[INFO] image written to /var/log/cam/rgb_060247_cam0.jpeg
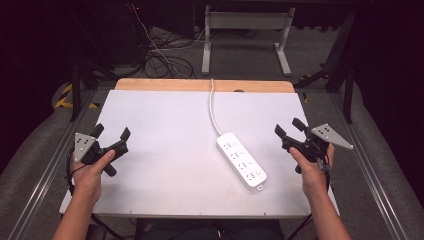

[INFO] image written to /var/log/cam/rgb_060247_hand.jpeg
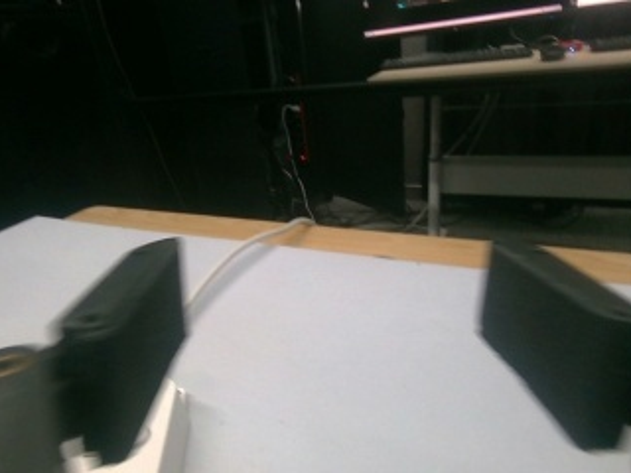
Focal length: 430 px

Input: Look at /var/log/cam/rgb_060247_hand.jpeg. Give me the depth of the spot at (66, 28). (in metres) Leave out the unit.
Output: 1.16
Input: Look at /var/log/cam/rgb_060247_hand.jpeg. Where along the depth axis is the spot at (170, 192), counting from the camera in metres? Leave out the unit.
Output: 1.69
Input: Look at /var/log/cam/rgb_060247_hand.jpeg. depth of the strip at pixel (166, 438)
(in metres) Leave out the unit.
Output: 0.23
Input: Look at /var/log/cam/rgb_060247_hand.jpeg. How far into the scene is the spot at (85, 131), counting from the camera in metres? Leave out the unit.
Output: 1.27
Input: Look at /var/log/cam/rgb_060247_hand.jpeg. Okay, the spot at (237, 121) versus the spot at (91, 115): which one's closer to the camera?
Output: spot at (91, 115)
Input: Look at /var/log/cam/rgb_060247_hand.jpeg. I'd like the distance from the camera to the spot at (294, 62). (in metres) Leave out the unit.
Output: 2.14
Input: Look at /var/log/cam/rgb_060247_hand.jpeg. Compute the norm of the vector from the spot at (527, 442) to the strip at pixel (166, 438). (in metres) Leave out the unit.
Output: 0.20
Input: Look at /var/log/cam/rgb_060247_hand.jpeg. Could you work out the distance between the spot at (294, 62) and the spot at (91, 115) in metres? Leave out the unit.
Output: 1.15
